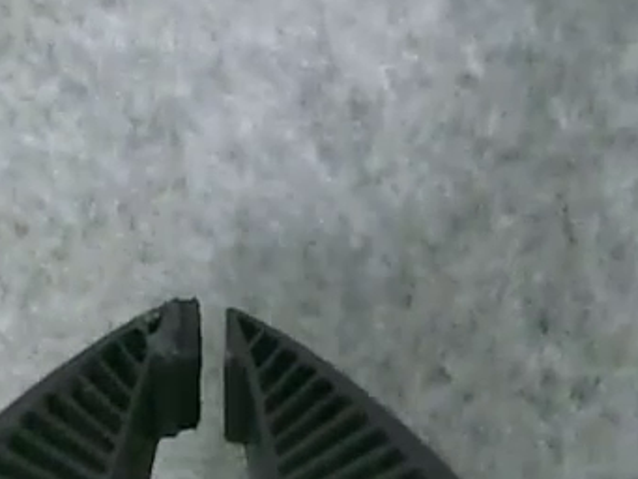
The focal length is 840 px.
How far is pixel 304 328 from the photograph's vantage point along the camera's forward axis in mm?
150

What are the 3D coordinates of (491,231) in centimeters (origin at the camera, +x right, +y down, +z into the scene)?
(3.1, -0.2, 15.5)

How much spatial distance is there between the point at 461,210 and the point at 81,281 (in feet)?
0.228

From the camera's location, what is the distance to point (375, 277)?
0.152 metres

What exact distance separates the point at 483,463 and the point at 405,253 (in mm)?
38

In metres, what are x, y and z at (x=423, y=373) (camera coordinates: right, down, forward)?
(0.018, 0.023, 0.150)

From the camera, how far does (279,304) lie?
15.0 cm

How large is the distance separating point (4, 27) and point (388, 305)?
0.088m

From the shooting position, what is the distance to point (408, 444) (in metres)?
0.101

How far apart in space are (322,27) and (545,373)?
7.4 cm

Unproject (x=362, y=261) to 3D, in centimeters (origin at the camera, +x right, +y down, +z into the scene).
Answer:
(0.8, 0.4, 15.2)

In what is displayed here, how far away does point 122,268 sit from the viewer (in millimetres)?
149

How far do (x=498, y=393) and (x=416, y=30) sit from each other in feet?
0.223

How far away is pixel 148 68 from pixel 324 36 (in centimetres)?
3.4

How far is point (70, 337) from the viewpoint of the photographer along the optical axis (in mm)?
146

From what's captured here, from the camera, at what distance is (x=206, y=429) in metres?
0.146

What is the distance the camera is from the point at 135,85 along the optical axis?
0.154 metres

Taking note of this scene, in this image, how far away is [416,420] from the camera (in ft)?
0.490
